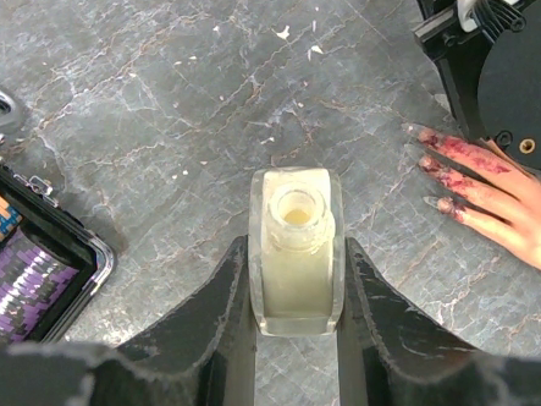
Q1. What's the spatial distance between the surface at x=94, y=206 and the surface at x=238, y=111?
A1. 0.109 m

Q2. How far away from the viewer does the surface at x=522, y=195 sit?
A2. 0.340 m

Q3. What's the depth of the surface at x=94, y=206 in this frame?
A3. 0.336 m

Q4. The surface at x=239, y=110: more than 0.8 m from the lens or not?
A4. no

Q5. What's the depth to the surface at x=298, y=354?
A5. 0.342 m

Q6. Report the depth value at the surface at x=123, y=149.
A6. 0.342 m

